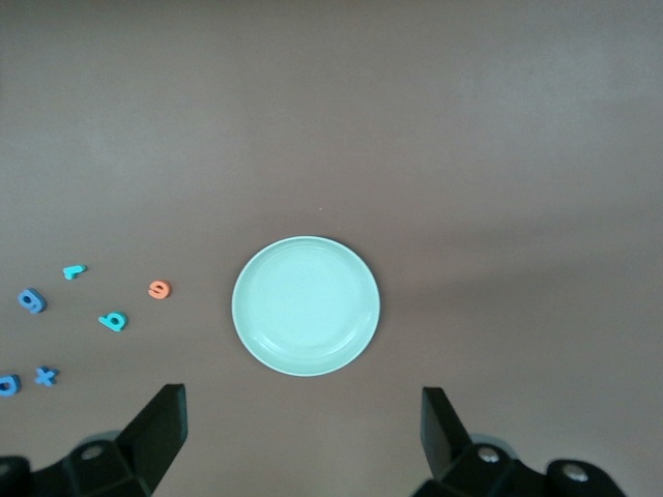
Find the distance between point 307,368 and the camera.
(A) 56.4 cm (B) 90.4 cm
A
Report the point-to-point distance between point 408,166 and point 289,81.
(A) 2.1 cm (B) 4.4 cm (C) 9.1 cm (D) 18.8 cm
D
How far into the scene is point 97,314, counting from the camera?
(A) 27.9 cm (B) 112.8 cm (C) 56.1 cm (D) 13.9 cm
C
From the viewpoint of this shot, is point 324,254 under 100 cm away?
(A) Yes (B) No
A
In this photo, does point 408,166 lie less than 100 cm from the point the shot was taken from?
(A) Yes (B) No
A
